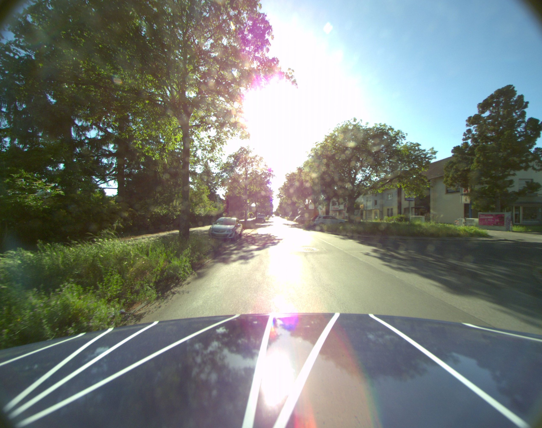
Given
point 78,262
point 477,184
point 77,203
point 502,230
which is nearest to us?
point 78,262

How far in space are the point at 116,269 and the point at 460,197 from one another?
108 feet

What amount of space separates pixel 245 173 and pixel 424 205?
26139 millimetres

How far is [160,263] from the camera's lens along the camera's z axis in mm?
4950

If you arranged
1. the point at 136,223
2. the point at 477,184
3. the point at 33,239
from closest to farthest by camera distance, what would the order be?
the point at 33,239 → the point at 136,223 → the point at 477,184

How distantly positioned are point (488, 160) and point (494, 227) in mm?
6038

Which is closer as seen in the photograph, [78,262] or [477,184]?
[78,262]

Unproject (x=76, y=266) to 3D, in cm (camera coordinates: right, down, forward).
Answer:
(-345, 93, 343)

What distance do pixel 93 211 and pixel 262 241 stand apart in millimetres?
8879

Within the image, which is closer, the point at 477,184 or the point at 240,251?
the point at 240,251

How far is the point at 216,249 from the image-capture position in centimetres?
845

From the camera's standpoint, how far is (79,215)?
9.07m

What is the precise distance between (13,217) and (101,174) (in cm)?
1117

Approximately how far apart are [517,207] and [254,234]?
34105 mm

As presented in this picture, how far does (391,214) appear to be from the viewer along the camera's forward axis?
38.6 metres

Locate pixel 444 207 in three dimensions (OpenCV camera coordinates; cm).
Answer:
(2298, -81, 2535)

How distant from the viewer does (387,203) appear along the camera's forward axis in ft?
123

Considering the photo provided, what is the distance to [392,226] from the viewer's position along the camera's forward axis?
53.0ft

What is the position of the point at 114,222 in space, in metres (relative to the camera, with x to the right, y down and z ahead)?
(-8.71, 0.46, 10.82)

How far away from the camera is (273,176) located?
26090 mm

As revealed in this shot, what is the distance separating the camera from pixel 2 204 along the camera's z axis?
6.11 meters

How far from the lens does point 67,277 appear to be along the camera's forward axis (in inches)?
133

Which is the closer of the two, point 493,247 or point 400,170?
point 493,247
